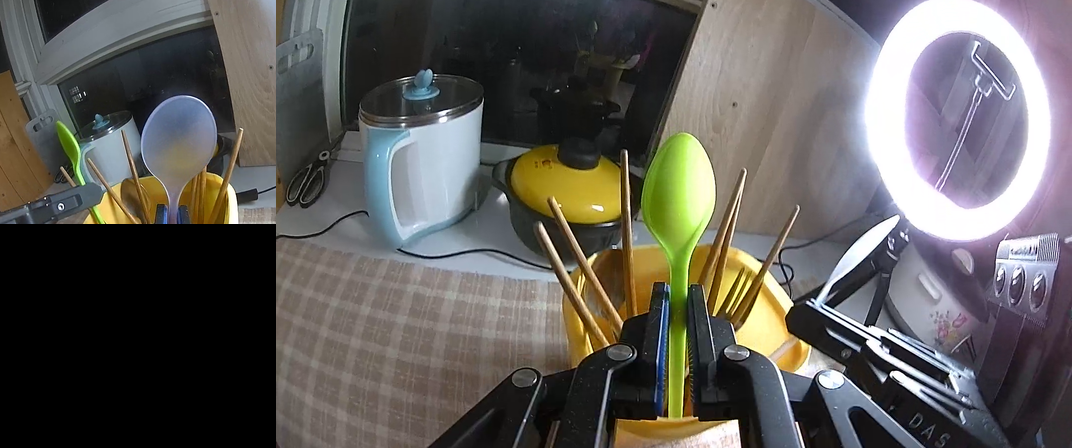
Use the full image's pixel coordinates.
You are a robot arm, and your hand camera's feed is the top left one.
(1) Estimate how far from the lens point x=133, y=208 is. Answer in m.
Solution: I'd estimate 0.211 m.
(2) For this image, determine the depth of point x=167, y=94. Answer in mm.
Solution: Roughly 551 mm from the viewpoint.
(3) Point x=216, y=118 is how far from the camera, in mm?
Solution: The depth is 503 mm.
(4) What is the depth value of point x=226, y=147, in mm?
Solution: Estimated at 338 mm.
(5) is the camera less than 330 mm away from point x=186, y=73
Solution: Nope
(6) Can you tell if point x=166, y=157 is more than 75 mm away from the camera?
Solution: Yep
